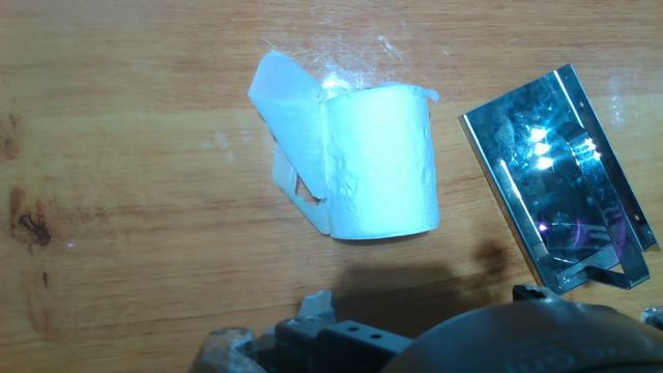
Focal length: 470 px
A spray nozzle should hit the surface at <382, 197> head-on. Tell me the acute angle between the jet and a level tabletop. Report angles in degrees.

81

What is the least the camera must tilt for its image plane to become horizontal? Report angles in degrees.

2

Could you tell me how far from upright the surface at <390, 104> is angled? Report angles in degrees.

78

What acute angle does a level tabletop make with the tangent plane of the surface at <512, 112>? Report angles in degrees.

6

